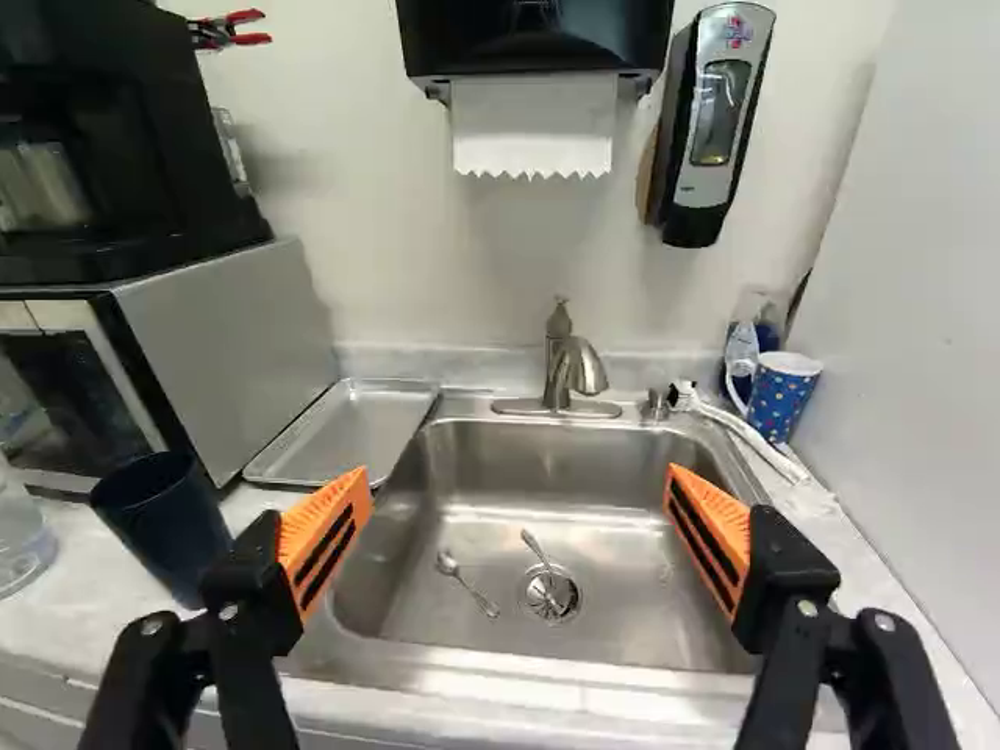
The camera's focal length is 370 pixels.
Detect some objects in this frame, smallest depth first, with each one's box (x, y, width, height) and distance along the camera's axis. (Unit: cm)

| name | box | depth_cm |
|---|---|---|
| dark blue cup | [89, 452, 144, 157] | 34.3 |
| black paper towel dispenser | [395, 0, 278, 102] | 39.0 |
| black paper towel dispenser | [645, 2, 130, 245] | 48.0 |
| red clamp | [188, 8, 85, 42] | 48.7 |
| microwave oven | [0, 239, 338, 255] | 49.9 |
| silver faucet | [492, 298, 130, 121] | 51.9 |
| blue patterned mug | [747, 352, 75, 92] | 59.3 |
| stainless steel sink | [283, 394, 481, 331] | 63.1 |
| metal spoon | [520, 528, 49, 88] | 64.6 |
| soap dispenser | [545, 295, 28, 82] | 65.7 |
| metal spoon | [436, 548, 64, 71] | 67.8 |
| metal tray | [242, 378, 197, 110] | 71.2 |

